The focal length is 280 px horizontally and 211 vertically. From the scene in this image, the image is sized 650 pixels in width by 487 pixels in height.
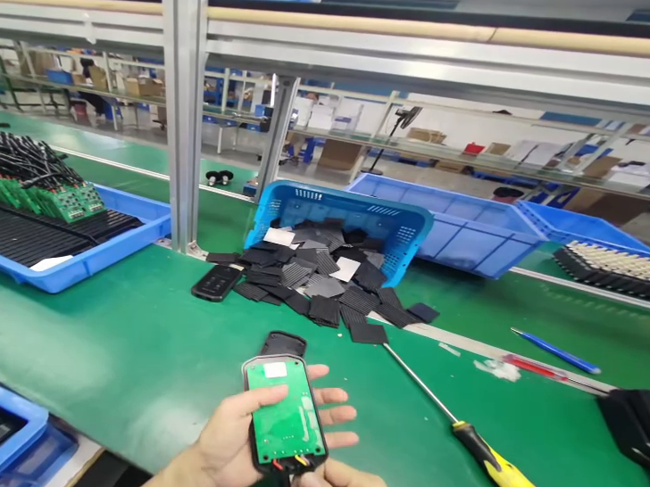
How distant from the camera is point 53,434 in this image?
29.0 cm

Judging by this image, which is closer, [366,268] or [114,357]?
[114,357]

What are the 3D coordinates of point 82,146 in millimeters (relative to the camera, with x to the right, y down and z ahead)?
(-4031, -2210, 4060)

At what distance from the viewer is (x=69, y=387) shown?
0.920 ft

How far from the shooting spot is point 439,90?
2.069 ft

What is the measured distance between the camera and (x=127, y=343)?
357 millimetres

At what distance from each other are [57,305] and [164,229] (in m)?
0.29

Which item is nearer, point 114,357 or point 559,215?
point 114,357

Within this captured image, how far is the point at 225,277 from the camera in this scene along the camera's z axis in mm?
527

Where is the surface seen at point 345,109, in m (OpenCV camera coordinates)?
(0.202, -2.058, 3.569)

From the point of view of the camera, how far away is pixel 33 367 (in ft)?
0.93

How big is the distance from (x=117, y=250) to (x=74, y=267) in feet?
0.31

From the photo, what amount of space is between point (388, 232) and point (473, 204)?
44.9 centimetres

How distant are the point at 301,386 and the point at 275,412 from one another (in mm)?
36

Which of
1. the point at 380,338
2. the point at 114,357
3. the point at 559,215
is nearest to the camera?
the point at 114,357

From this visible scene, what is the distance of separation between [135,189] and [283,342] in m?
0.89

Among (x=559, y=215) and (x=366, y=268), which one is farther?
(x=559, y=215)

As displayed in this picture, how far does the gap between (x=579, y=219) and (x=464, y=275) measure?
106.0cm

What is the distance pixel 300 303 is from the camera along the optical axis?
1.745 feet

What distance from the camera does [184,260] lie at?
0.56m

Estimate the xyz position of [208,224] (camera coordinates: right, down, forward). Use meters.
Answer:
(-0.334, -0.076, 0.770)

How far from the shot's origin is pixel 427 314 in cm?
63.7

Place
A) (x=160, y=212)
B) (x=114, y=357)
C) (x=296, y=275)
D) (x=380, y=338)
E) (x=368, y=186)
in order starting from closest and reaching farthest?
(x=114, y=357), (x=380, y=338), (x=296, y=275), (x=160, y=212), (x=368, y=186)
